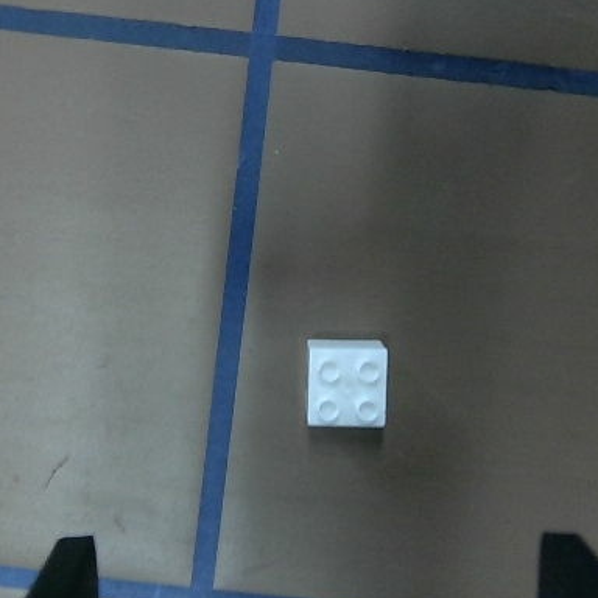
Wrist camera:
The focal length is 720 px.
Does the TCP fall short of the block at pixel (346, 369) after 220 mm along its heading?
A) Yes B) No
B
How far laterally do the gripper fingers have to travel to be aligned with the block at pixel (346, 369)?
Right: 0.020 m.
